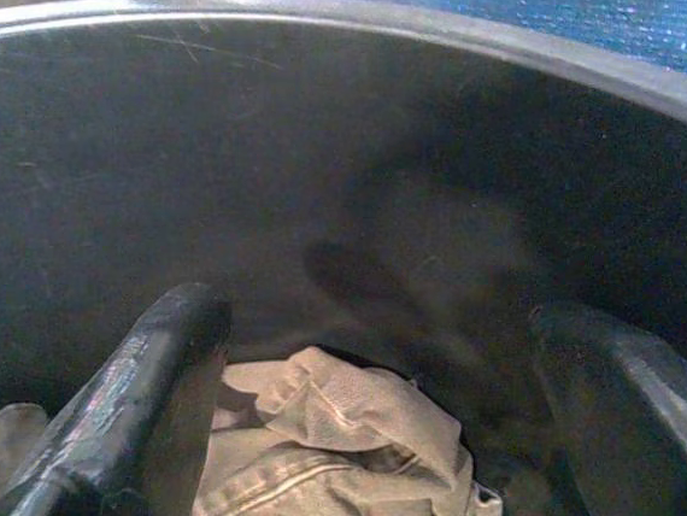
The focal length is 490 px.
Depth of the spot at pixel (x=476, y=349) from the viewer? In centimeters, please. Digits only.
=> 16.8
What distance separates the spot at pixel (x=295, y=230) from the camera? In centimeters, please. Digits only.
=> 16.3
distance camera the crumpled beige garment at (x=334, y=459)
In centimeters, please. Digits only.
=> 19.0
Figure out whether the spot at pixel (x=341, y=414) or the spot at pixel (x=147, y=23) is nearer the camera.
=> spot at pixel (x=147, y=23)
